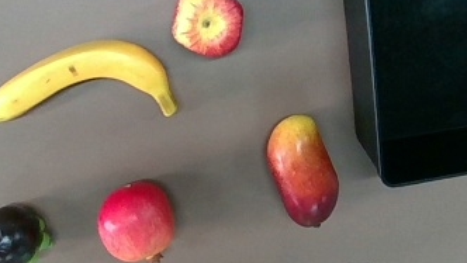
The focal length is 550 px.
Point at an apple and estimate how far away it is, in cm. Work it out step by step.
Location: (208, 21)
Endpoints: (175, 15), (242, 29)
Size in the image = √((242 - 175)² + (29 - 15)²) = 68 px
True size ≈ 6.4 cm
Distance = focal length × true size / size in the image = 550 × 6.4 / 68 = 51.8 cm
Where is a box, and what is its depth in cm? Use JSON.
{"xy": [359, 68], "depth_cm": 54.6}
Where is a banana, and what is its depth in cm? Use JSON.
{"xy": [79, 76], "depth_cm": 53.2}
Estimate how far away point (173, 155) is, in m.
0.592
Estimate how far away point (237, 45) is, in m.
0.520
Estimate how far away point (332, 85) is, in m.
0.592
